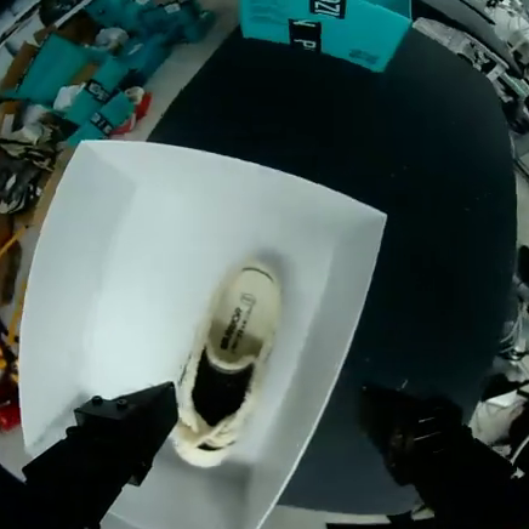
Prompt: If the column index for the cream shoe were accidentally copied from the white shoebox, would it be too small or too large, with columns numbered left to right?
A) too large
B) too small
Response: B) too small

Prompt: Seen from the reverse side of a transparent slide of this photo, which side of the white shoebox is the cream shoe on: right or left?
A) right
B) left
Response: B) left

